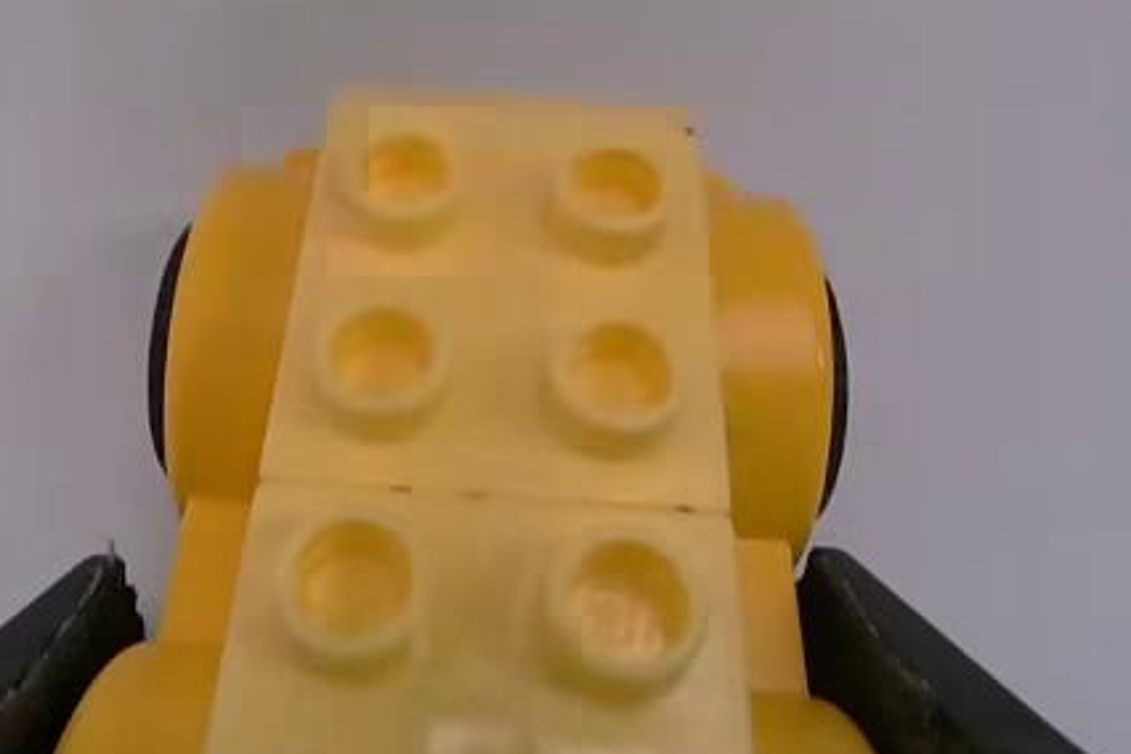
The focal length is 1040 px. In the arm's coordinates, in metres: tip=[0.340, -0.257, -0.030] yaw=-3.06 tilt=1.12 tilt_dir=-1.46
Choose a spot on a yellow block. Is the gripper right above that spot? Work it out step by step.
Yellow block: pixel (503, 683)
Spot straight below the gripper: (439, 619)
Offset right in the picture ~ 0.006 m
Offset up in the picture ~ -0.016 m
Picture right, in the arm's axes = (cos(yaw), sin(yaw)) = (cos(-3.06), sin(-3.06)) = (-0.997, -0.082)
Picture up, in the arm's axes = (-sin(yaw), cos(yaw)) = (0.082, -0.997)
Move = offset right * picture right + offset up * picture up = 0.006 * (-0.997, -0.082) + (-0.016) * (0.082, -0.997) = (-0.007, 0.015) m
Target = tip + move = (0.340, -0.257) + (-0.007, 0.015) = (0.333, -0.242) m
Distance to move = sqrt((-0.007)**2 + 0.015**2) = 0.017 m
Lined up (within 0.02 m)? 0.017 < 0.02, so yes
